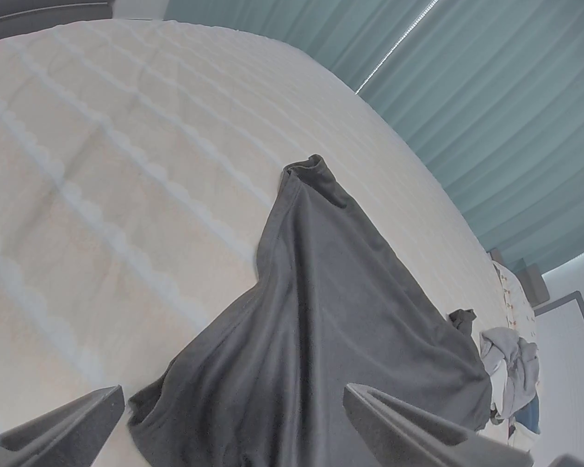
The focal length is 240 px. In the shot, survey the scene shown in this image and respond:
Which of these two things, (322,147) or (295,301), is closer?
(295,301)

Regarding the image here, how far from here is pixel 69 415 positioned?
0.039 m

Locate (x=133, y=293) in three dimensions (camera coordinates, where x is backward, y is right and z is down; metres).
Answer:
(-0.136, -0.106, 0.039)

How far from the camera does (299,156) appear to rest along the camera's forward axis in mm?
367

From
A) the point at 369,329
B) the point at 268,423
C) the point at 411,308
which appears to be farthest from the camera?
the point at 411,308

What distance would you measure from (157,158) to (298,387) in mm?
245

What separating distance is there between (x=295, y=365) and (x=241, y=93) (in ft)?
1.396

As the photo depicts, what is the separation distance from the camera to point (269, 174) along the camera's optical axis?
297 millimetres

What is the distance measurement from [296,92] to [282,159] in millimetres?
338

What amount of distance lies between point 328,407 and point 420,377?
0.575 ft

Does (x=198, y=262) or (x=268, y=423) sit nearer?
(x=268, y=423)

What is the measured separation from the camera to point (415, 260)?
17.08 inches

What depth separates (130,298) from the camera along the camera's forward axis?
13.3 centimetres

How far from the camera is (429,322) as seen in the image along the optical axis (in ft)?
1.133

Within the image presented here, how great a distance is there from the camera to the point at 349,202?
352 mm

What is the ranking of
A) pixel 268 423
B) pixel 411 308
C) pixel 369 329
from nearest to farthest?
pixel 268 423
pixel 369 329
pixel 411 308

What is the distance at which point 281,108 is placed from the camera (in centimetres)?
44.4

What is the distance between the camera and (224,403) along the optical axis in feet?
0.419

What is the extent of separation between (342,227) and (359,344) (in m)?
0.143

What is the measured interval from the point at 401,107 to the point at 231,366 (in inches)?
63.12

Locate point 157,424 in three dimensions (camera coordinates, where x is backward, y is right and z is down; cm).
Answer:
(-9.7, -7.4, 11.1)

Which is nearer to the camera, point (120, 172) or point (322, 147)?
point (120, 172)

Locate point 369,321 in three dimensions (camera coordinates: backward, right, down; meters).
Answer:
(-0.259, 0.090, 0.095)
